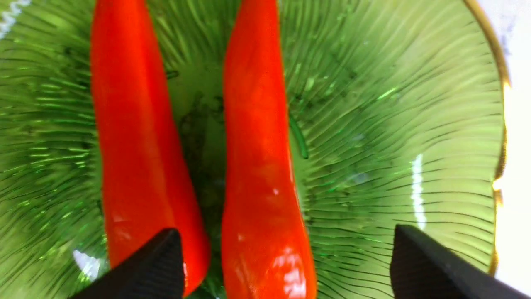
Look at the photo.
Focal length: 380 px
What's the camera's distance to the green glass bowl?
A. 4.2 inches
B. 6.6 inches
B
